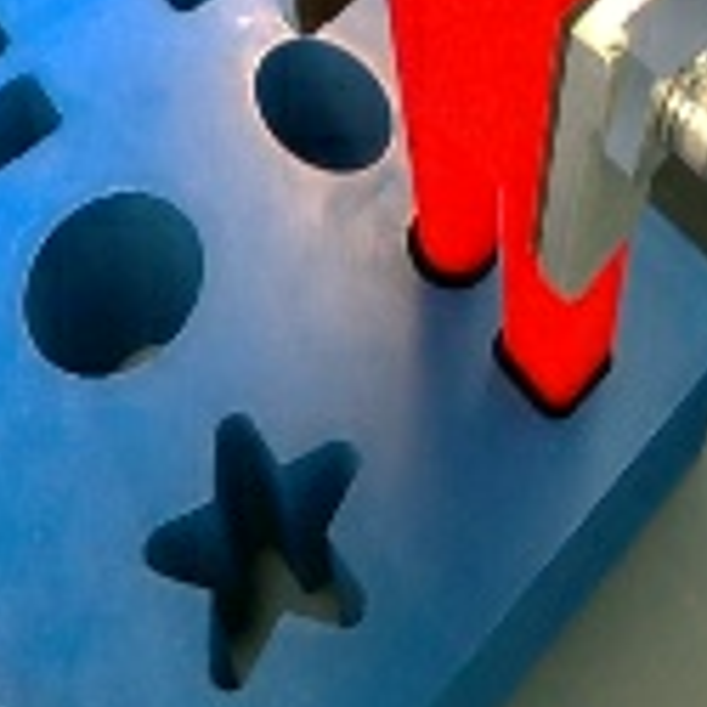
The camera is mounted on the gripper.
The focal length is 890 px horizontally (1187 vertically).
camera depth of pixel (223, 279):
8 in
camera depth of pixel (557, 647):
9 in
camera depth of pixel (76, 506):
8 in
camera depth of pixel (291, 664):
7 in
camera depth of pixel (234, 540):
8 in
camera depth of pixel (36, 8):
10 in
